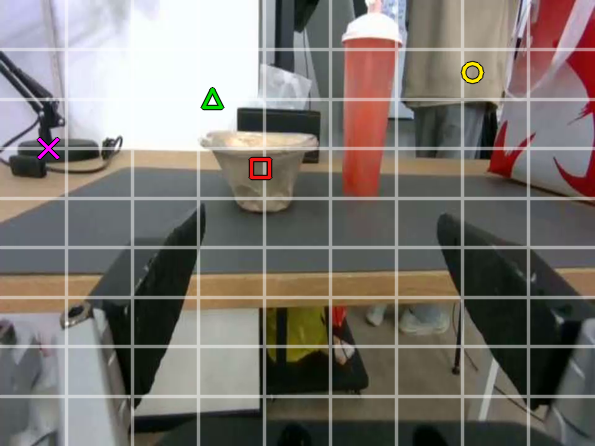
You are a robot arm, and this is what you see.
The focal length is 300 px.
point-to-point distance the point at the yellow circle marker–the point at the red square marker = 46.6 in
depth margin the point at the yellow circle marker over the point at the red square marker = 32.8 in
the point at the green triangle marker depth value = 33.4 in
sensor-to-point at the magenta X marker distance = 24.8 in
